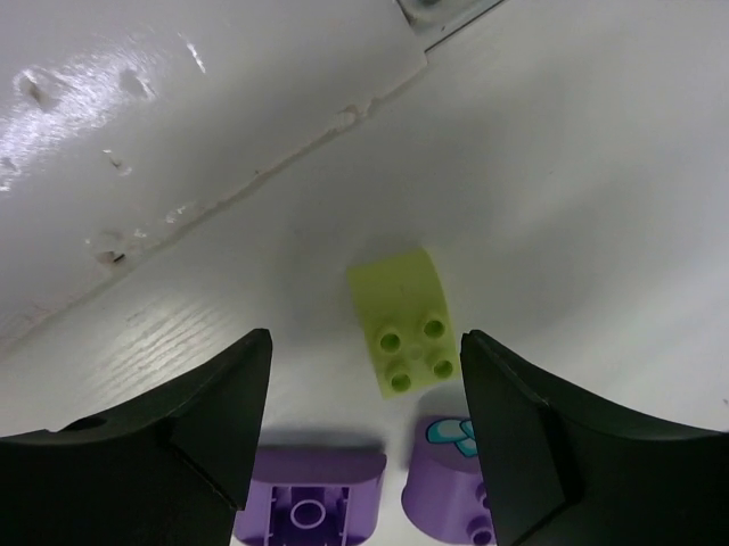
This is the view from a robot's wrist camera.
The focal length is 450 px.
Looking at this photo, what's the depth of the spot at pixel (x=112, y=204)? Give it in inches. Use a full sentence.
Relative to the camera, the spot at pixel (x=112, y=204) sits at a depth of 5.7 in.
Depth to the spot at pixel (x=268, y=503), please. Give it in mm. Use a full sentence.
The depth of the spot at pixel (x=268, y=503) is 166 mm.
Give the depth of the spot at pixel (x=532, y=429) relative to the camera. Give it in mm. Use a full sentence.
Along the camera's viewing axis, the spot at pixel (x=532, y=429) is 87 mm out.
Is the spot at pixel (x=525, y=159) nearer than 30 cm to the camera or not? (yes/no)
Yes
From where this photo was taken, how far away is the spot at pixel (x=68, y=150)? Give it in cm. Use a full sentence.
The depth of the spot at pixel (x=68, y=150) is 14.0 cm.
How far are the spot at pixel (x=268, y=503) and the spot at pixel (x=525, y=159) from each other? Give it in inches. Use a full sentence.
From the spot at pixel (x=268, y=503) to the spot at pixel (x=525, y=159) it is 6.3 in.
